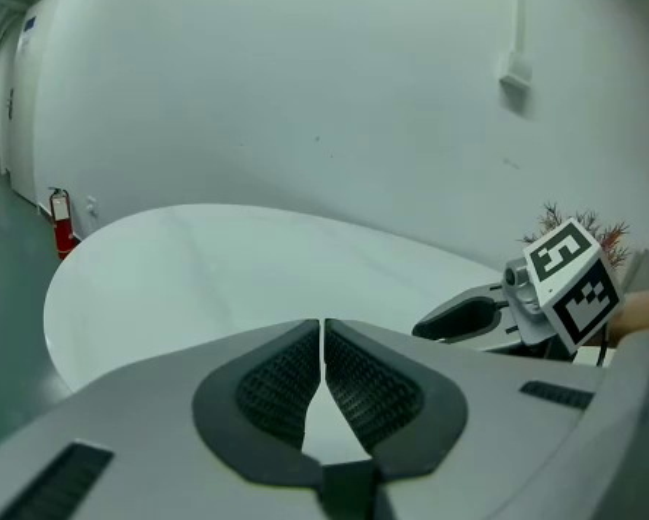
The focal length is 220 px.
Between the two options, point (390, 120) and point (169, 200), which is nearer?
point (390, 120)

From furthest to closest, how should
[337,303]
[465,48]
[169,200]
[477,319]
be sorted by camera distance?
[169,200] > [465,48] > [337,303] > [477,319]

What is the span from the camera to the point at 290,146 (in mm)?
607

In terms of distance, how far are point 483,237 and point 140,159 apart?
4.472 feet

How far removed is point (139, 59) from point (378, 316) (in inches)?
50.18

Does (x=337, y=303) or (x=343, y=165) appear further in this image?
(x=343, y=165)

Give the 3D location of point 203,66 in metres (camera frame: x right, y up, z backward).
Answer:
(-0.432, 0.649, -0.519)

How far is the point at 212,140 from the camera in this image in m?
0.636

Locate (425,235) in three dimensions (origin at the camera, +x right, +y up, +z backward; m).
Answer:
(0.316, 0.067, -0.659)

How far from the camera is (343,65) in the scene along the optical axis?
18.65 inches

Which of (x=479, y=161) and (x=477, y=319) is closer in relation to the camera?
(x=477, y=319)

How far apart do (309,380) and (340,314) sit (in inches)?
8.38

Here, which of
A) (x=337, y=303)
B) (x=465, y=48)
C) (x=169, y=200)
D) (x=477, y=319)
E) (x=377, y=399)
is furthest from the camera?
(x=169, y=200)

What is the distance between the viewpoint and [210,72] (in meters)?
0.526

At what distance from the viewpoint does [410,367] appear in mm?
72

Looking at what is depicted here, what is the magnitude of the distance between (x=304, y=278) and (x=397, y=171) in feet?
1.427

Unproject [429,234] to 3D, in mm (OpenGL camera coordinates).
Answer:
(330, 71, -655)

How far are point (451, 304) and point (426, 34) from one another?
713 mm

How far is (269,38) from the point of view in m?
0.457

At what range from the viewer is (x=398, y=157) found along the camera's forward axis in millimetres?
570

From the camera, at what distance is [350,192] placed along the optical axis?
639mm

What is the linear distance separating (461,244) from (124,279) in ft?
2.691

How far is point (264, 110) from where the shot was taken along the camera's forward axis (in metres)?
0.566
